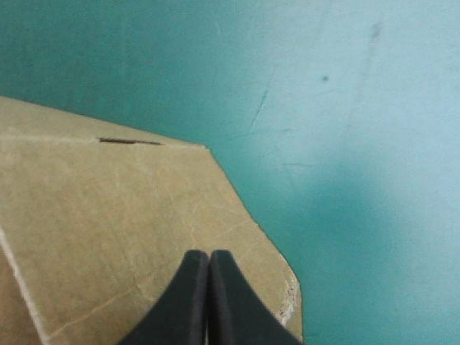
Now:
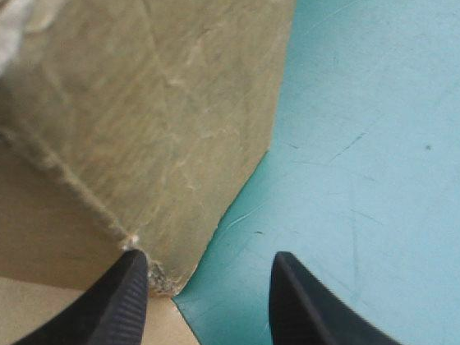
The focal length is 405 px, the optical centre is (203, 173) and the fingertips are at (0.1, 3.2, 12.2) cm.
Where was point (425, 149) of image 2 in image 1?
[324, 80]
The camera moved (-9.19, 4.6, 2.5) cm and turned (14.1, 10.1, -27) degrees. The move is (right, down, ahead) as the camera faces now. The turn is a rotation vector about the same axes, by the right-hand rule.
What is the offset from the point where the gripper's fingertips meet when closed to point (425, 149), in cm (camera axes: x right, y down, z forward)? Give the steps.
Same point in image 1: (324, 80)
Lens distortion: small
With the camera's turn undone = (324, 80) rotated by (-14.1, -10.1, 27) degrees = (255, 225)
Disparity in x = 255 − 425 = -170 px
Pixels from centre = 255 − 203 = 52 px
Depth = (focal length × move right − pixels from centre × move ahead) ÷ disparity = (405 × (-9.19) − 52 × 2.5) ÷ (-170) = (-3721.95 − 130) ÷ (-170) = -3851.95 ÷ (-170) = 22.7 cm
Right of the camera = (x − centre x) × depth ÷ focal length = (425 − 203) × 22.7 ÷ 405 = 12.4 cm
Down from the camera = (y − centre y) × depth ÷ focal length = (149 − 173) × 22.7 ÷ 405 = -1.3 cm
Offset = (right, down, depth) − fingertips = (12.4, -1.3, 22.7) − (0.1, 3.2, 12.2) = (12.3, -4.5, 10.5) cm
Is that point where the fingertips would close? no
